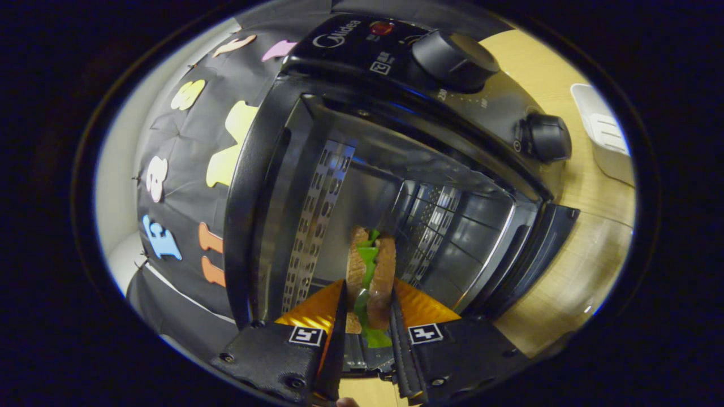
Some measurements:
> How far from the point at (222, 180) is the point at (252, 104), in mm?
319
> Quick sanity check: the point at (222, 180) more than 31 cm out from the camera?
yes
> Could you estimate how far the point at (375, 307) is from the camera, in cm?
10.6
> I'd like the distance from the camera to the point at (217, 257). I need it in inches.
18.7
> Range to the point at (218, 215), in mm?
483
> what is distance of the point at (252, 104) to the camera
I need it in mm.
444
